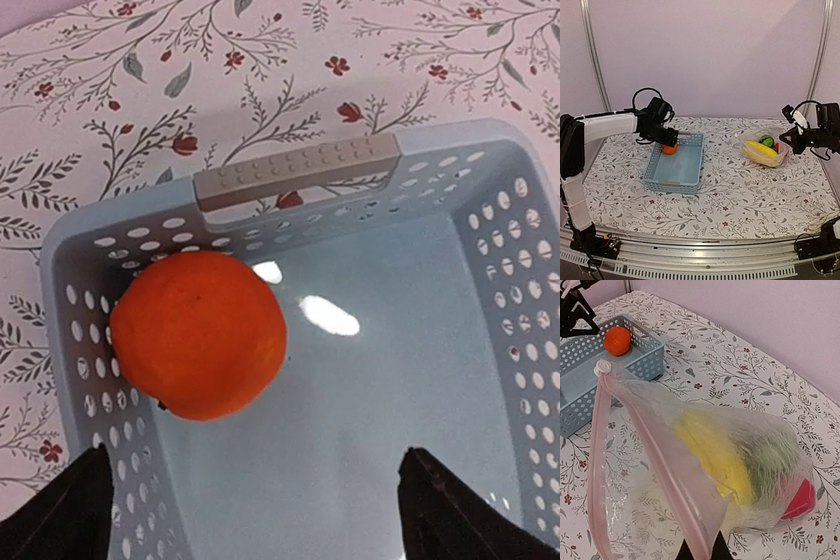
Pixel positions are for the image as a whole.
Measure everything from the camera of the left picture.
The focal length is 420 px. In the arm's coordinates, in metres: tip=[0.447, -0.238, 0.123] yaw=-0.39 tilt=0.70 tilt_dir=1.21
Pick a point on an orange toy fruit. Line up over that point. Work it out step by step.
Orange toy fruit: pixel (197, 333)
Going straight down, the gripper lands at: (261, 418)
Gap right in the image ~ -0.023 m
Gap up in the image ~ 0.039 m
Image right, in the arm's axes = (cos(yaw), sin(yaw)) = (cos(-0.39), sin(-0.39)) = (0.925, -0.380)
Image up, in the arm's axes = (-sin(yaw), cos(yaw)) = (0.380, 0.925)
Move = gap right * image right + gap up * image up = -0.023 * (0.925, -0.380) + 0.039 * (0.380, 0.925) = (-0.006, 0.045) m
Goal = tip + move = (0.447, -0.238) + (-0.006, 0.045) = (0.441, -0.193) m
Distance to move = sqrt((-0.006)**2 + 0.045**2) = 0.045 m
Lined up before moving (within 0.02 m)? 0.045 >= 0.02, so no
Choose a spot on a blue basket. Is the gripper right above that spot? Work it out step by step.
Blue basket: pixel (552, 340)
Going straight down, the gripper lands at: (261, 418)
Gap right in the image ~ 0.134 m
Gap up in the image ~ 0.030 m
Image right, in the arm's axes = (cos(yaw), sin(yaw)) = (cos(-0.39), sin(-0.39)) = (0.925, -0.380)
Image up, in the arm's axes = (-sin(yaw), cos(yaw)) = (0.380, 0.925)
Move = gap right * image right + gap up * image up = 0.134 * (0.925, -0.380) + 0.030 * (0.380, 0.925) = (0.135, -0.023) m
Goal = tip + move = (0.447, -0.238) + (0.135, -0.023) = (0.582, -0.261) m
Distance to move = sqrt(0.135**2 + (-0.023)**2) = 0.137 m
Lined up (within 0.02 m)? 0.137 >= 0.02, so no
